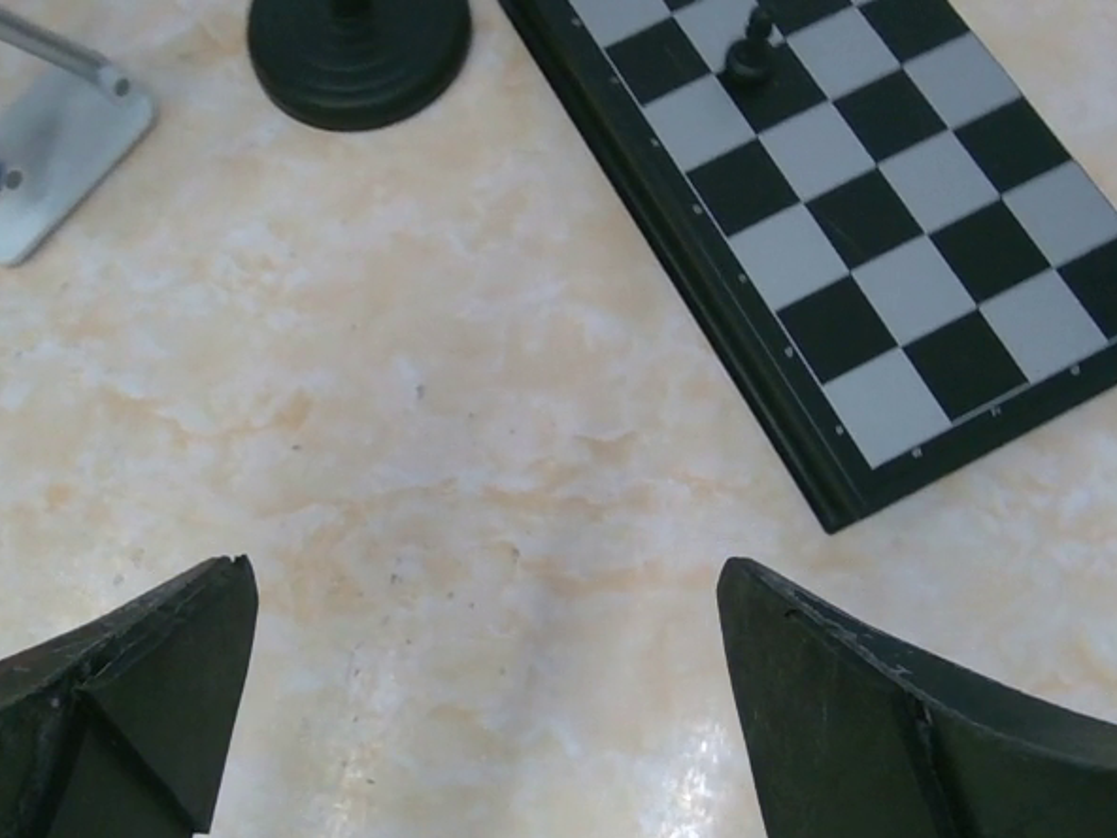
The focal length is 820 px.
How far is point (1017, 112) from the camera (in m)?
0.337
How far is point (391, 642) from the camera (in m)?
0.338
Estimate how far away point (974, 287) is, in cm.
32.0
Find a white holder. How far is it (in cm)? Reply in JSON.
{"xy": [76, 123], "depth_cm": 40.1}
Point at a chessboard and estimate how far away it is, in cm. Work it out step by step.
Location: (927, 291)
Opposite edges: (674, 281), (1008, 75)
Span in pixels = √((1008 - 674)² + (281 - 75)²) = 392 px
True span ≈ 16.2 cm
Distance from the camera = focal length × true span / span in pixels = 820 × 16.2 / 392 = 33.9 cm
